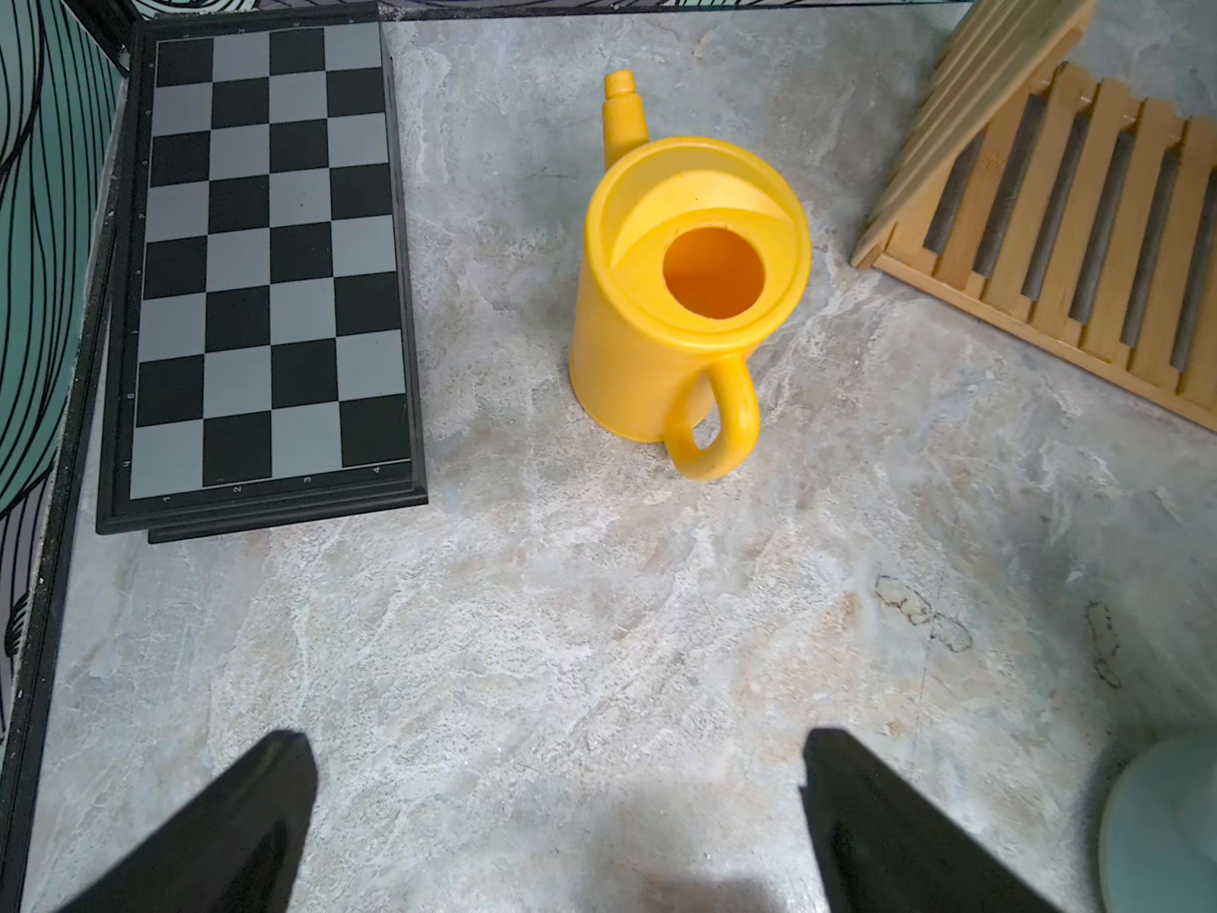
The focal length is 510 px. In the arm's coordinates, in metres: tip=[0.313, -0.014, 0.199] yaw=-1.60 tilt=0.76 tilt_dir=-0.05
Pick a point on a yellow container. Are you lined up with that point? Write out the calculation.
Yellow container: pixel (694, 271)
Spot straight below the gripper: (550, 671)
Offset right in the image ≈ 0.065 m
Offset up in the image ≈ 0.164 m
Image right, in the arm's axes = (cos(yaw), sin(yaw)) = (cos(-1.60), sin(-1.60)) = (-0.029, -1.000)
Image up, in the arm's axes = (-sin(yaw), cos(yaw)) = (1.000, -0.029)
Move = offset right * image right + offset up * image up = 0.065 * (-0.029, -1.000) + 0.164 * (1.000, -0.029) = (0.162, -0.070) m
Target = tip + move = (0.313, -0.014) + (0.162, -0.070) = (0.475, -0.084) m
Distance to move = sqrt(0.162^2 + (-0.070)^2) = 0.176 m
Lined up (within 0.02 m)? 0.176 >= 0.02, so no
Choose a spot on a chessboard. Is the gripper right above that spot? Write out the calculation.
Chessboard: pixel (263, 366)
Spot straight below the gripper: (550, 671)
Offset right in the image ≈ -0.156 m
Offset up in the image ≈ 0.150 m
Image right, in the arm's axes = (cos(yaw), sin(yaw)) = (cos(-1.60), sin(-1.60)) = (-0.029, -1.000)
Image up, in the arm's axes = (-sin(yaw), cos(yaw)) = (1.000, -0.029)
Move = offset right * image right + offset up * image up = -0.156 * (-0.029, -1.000) + 0.150 * (1.000, -0.029) = (0.155, 0.152) m
Target = tip + move = (0.313, -0.014) + (0.155, 0.152) = (0.468, 0.138) m
Distance to move = sqrt(0.155^2 + 0.152^2) = 0.217 m
Lined up (within 0.02 m)? 0.217 >= 0.02, so no
